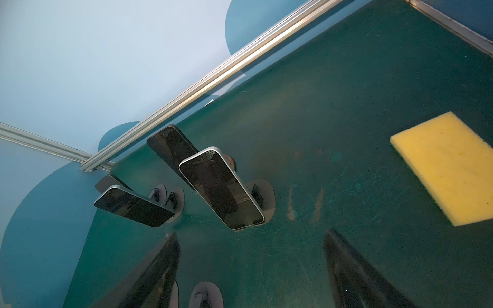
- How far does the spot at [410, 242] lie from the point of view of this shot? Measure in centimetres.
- 21.2cm
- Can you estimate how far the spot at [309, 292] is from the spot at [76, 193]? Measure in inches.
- 35.0in
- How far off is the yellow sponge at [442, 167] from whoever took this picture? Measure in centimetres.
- 20.9cm
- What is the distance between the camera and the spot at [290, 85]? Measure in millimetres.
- 428mm
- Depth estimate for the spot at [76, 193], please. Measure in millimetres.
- 687mm
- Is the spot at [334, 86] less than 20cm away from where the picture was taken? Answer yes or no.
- no
